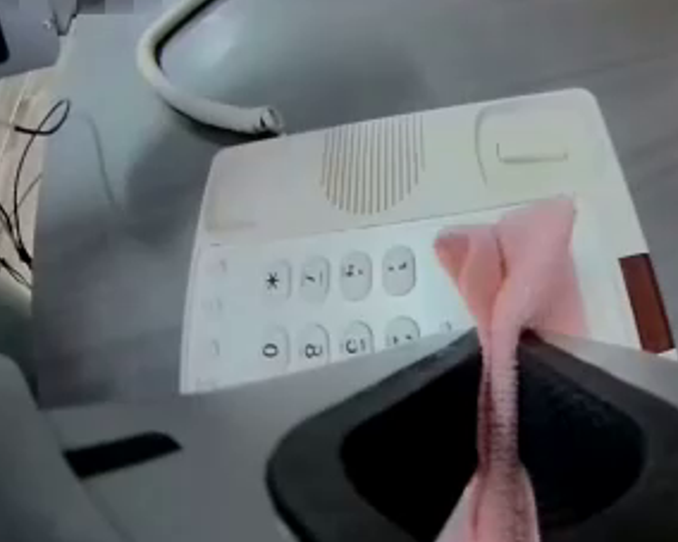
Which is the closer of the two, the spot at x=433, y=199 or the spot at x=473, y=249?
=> The spot at x=473, y=249.
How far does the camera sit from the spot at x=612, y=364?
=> Approx. 7.2 cm.
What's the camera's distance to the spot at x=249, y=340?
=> Approx. 17.6 cm.
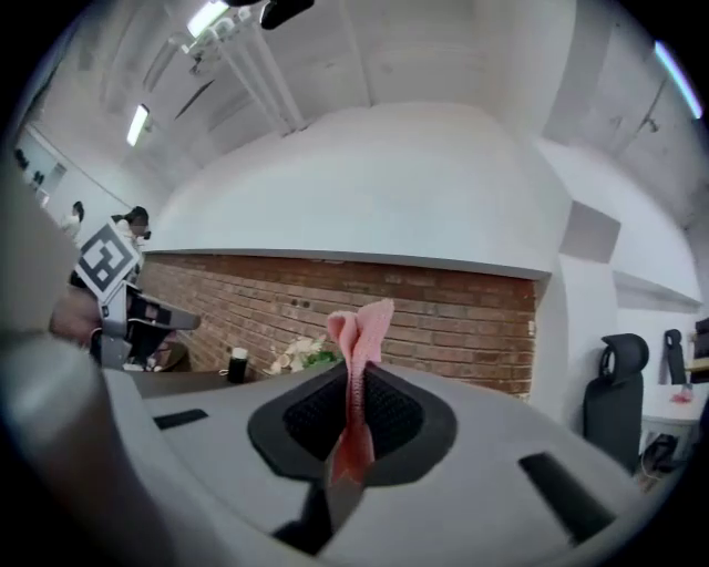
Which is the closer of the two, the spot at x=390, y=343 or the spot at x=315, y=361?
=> The spot at x=315, y=361.
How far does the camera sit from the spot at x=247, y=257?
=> Approx. 101.7 cm.
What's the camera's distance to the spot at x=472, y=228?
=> Approx. 58.7 cm.
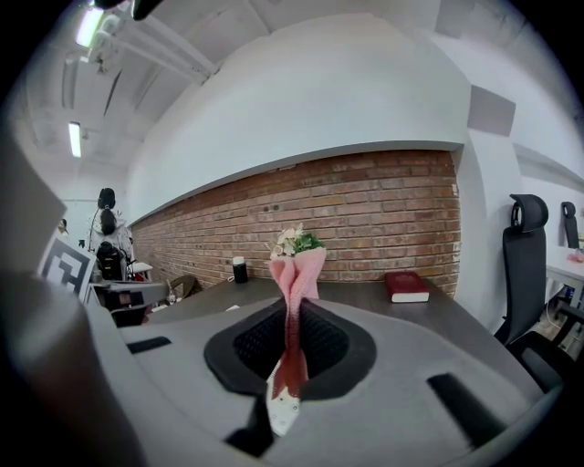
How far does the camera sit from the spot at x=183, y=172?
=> Approx. 97.4 cm.
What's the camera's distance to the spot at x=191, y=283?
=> Approx. 105.5 cm.
